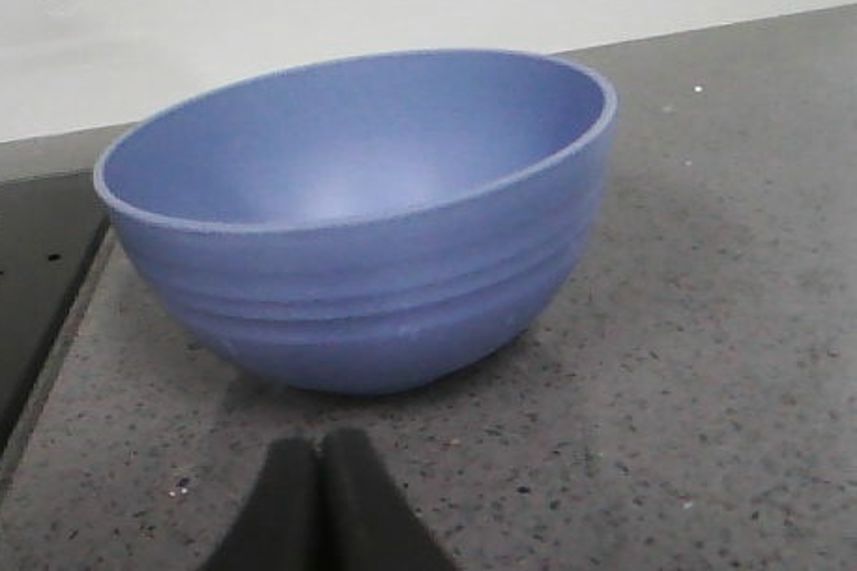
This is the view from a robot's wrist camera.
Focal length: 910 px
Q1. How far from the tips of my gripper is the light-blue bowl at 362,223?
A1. Around 9.1 cm to the light-blue bowl at 362,223.

